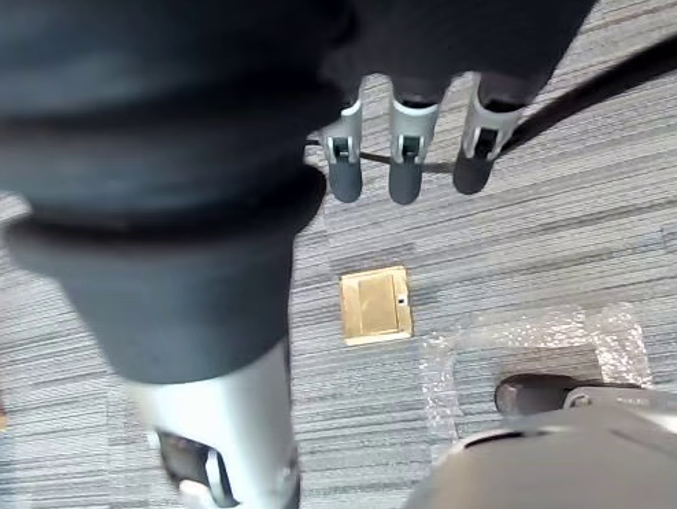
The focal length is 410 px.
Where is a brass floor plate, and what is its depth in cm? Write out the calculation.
Location: (373, 306)
Endpoints: (371, 271), (378, 340)
Size in the image = sqrt((378 - 371)^2 + (340 - 271)^2) = 69 px
True size ≈ 11.4 cm
Depth = focal length * true size / size in the image = 410 * 11.4 / 69 = 67.7 cm
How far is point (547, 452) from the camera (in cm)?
15.5
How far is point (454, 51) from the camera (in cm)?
7.0
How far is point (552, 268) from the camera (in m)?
0.60
